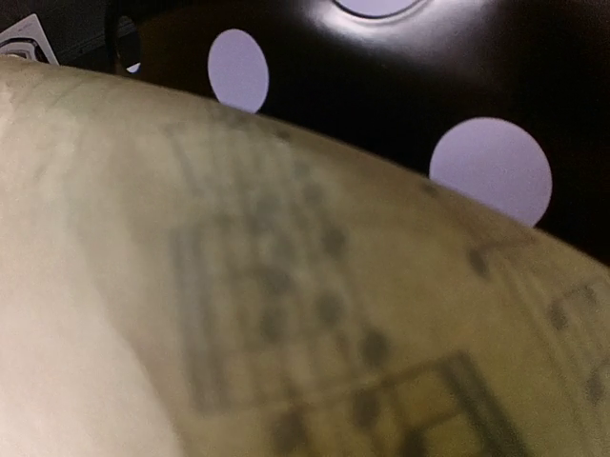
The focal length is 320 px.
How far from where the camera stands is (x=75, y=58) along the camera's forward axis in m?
1.72

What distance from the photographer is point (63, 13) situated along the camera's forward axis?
135.6 cm
